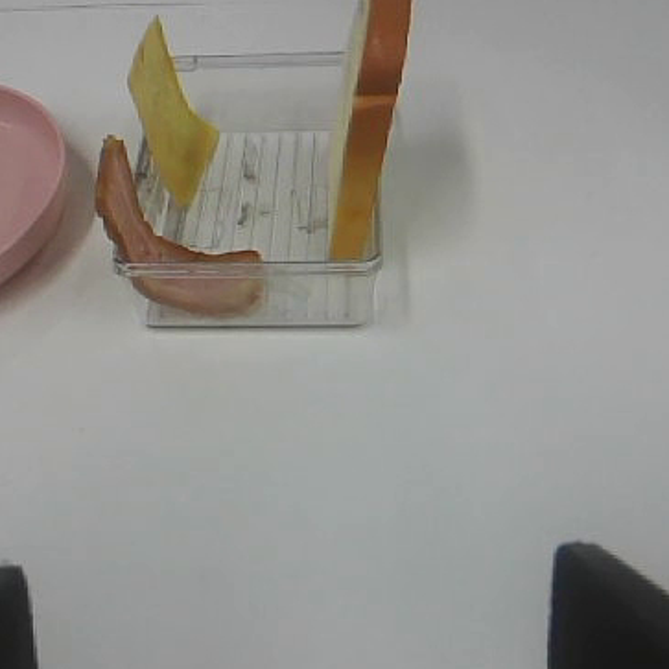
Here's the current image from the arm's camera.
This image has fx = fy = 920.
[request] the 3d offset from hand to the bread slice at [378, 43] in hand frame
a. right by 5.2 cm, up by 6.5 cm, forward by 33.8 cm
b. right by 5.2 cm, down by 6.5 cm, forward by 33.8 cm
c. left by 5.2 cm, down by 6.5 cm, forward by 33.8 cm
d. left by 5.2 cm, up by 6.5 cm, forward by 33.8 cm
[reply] a.
